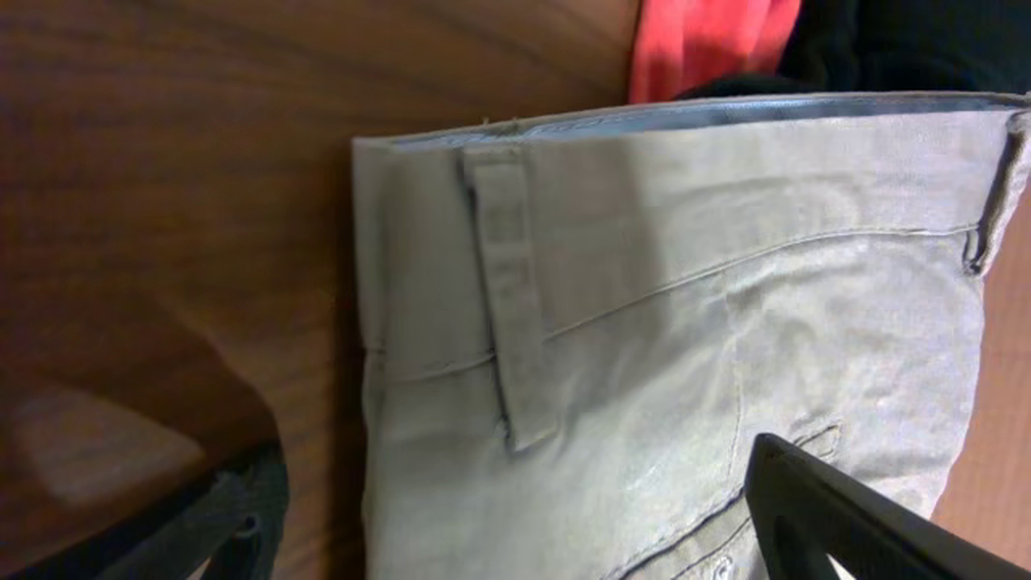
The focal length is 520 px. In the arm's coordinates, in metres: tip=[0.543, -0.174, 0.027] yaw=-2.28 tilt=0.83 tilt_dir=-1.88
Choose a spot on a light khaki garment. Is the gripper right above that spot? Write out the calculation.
Light khaki garment: at (670, 279)
Where the gripper would land: (509, 479)
Error right in the image ≈ 0.041 m
Error up in the image ≈ 0.034 m
Image right, in the arm's axes = (cos(yaw), sin(yaw)) = (cos(-2.28), sin(-2.28)) = (-0.651, -0.759)
Image up, in the arm's axes = (-sin(yaw), cos(yaw)) = (0.759, -0.651)
Move = error right × image right + error up × image up = 0.041 × (-0.651, -0.759) + 0.034 × (0.759, -0.651) = (-0.001, -0.053) m
Target = tip + move = (0.543, -0.174) + (-0.001, -0.053) = (0.542, -0.227) m
Length of the move = √((-0.001)² + (-0.053)²) = 0.053 m
Lined up (within 0.02 m)? 0.053 ≥ 0.02, so no
